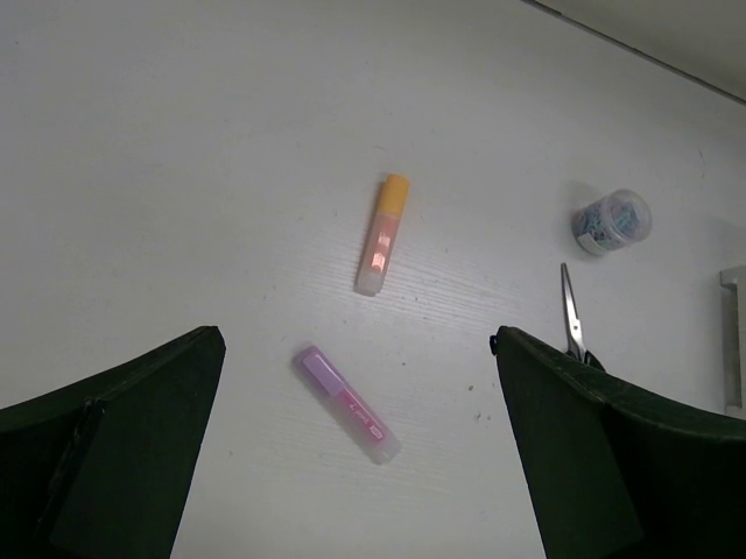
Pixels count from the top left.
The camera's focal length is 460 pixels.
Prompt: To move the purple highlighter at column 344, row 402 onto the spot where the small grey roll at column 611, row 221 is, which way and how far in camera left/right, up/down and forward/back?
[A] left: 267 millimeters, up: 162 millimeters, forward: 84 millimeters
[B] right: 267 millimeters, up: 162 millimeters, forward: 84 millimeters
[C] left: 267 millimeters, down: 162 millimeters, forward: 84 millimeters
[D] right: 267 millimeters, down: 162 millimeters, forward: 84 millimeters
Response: [B] right: 267 millimeters, up: 162 millimeters, forward: 84 millimeters

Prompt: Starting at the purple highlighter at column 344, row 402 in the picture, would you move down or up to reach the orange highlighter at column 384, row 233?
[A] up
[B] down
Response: [A] up

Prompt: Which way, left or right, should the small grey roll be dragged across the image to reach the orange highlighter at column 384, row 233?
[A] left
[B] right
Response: [A] left

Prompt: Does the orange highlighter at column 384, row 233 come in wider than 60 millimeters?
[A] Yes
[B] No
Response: [B] No

